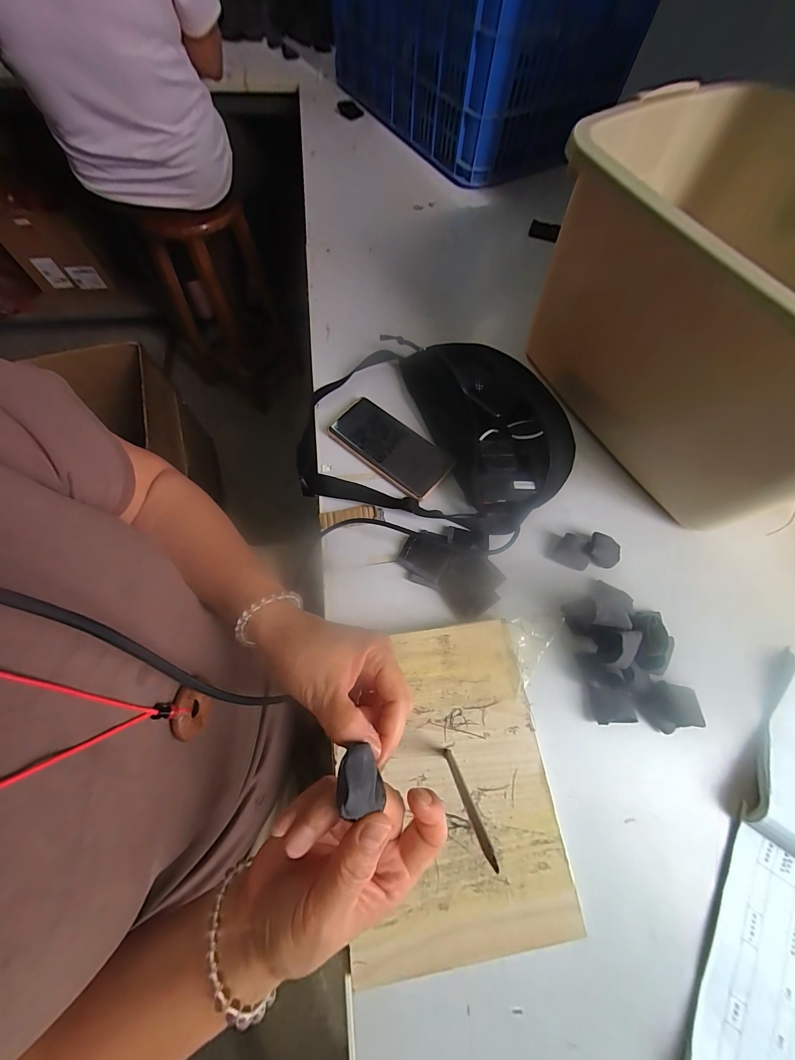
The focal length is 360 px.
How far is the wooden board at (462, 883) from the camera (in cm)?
32.9
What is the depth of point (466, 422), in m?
0.43
